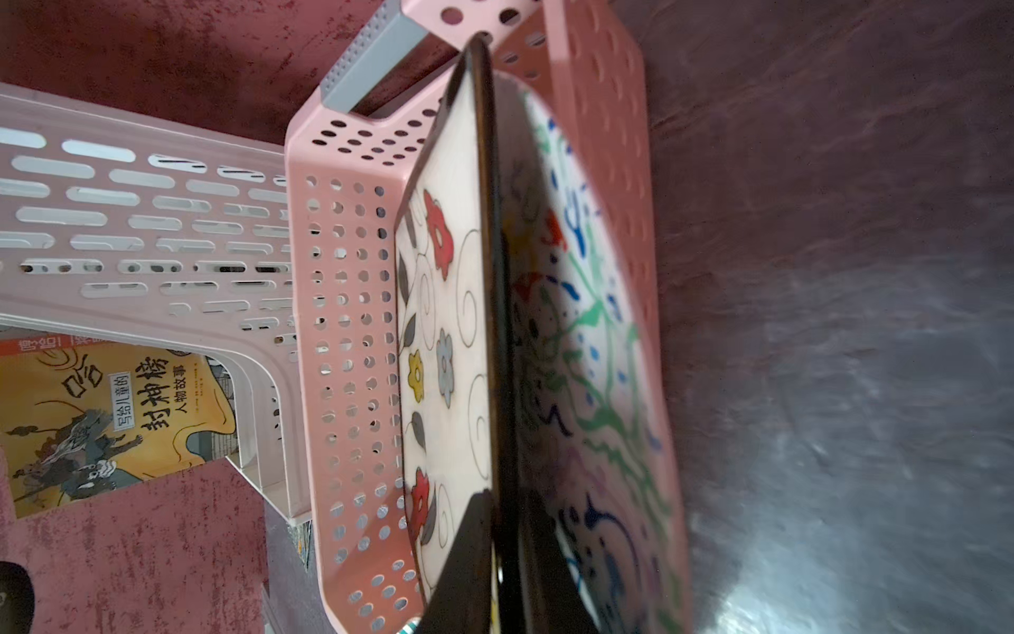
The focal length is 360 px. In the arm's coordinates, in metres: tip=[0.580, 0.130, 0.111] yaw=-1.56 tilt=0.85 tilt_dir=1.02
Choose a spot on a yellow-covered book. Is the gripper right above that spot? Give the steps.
Yellow-covered book: at (118, 415)
Spot straight below the gripper: (646, 422)
Gap right in the picture ≈ -0.427 m
Gap up in the picture ≈ -0.056 m
Picture right, in the arm's axes = (cos(yaw), sin(yaw)) = (cos(-1.56), sin(-1.56)) = (0.011, -1.000)
Picture up, in the arm's axes = (-sin(yaw), cos(yaw)) = (1.000, 0.011)
Move = gap right · picture right + gap up · picture up = -0.427 · (0.011, -1.000) + (-0.056) · (1.000, 0.011) = (-0.061, 0.426) m
Target = tip + move = (0.580, 0.130) + (-0.061, 0.426) = (0.519, 0.556) m
Distance to move = √((-0.061)² + 0.426²) = 0.430 m
Lined up (within 0.02 m)? 0.430 ≥ 0.02, so no
